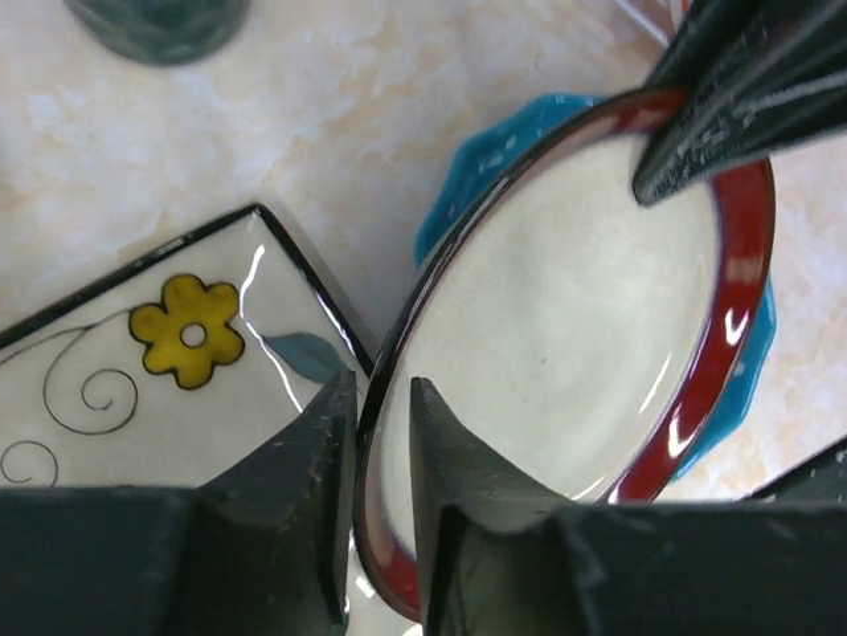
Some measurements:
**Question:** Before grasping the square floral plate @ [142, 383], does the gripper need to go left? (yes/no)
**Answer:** yes

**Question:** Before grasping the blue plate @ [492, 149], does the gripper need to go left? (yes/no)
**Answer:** no

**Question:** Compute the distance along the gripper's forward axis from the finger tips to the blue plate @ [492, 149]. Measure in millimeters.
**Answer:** Still 155 mm.

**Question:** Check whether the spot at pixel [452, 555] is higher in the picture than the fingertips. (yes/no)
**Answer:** No.

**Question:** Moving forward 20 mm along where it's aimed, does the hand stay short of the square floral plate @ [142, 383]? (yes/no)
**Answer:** yes

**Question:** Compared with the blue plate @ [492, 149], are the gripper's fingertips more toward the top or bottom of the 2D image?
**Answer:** The gripper's fingertips are closer to the bottom edge than the blue plate @ [492, 149].

